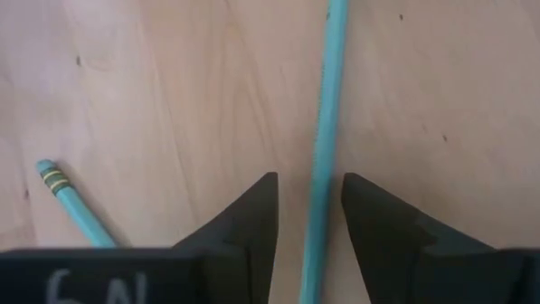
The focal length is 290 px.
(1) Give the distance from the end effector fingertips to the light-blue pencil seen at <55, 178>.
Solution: 10.7 centimetres
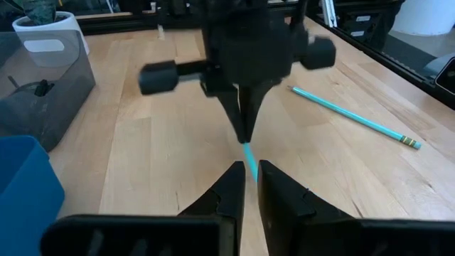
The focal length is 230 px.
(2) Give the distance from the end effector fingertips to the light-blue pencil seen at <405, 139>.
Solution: 26.1 centimetres
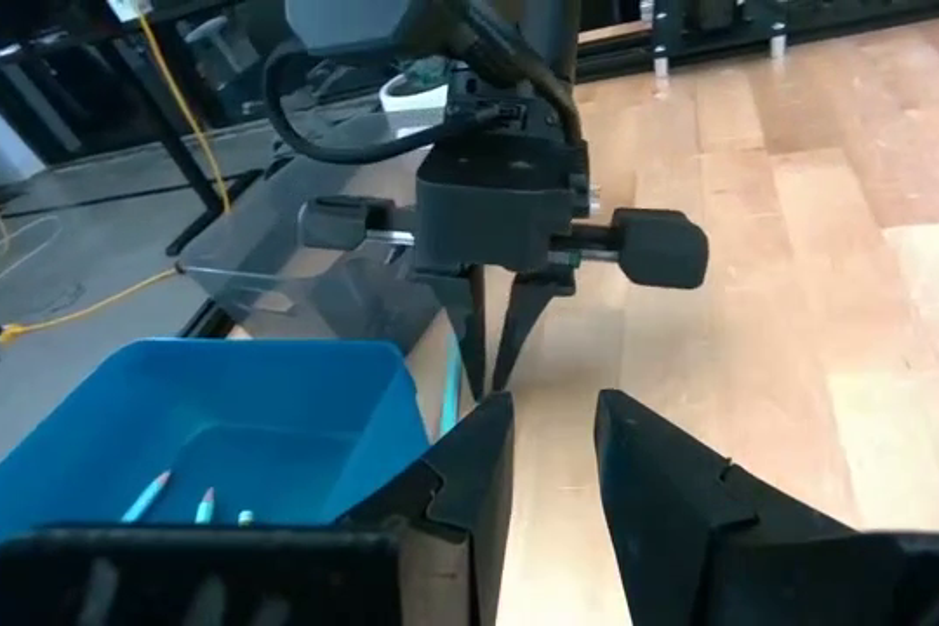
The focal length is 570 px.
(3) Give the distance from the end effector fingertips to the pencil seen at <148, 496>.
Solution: 28.9 centimetres
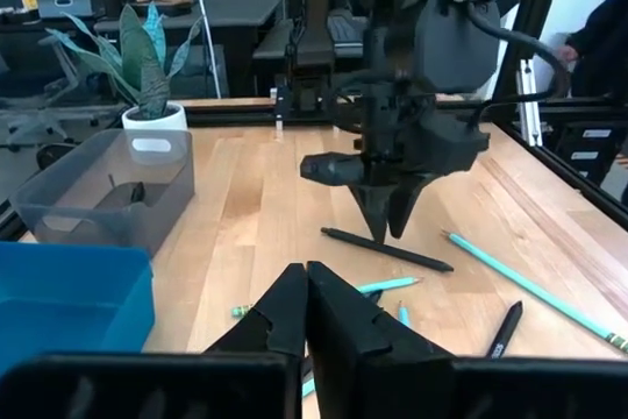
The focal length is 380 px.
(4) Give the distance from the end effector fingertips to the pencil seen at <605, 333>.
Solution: 34.3 centimetres
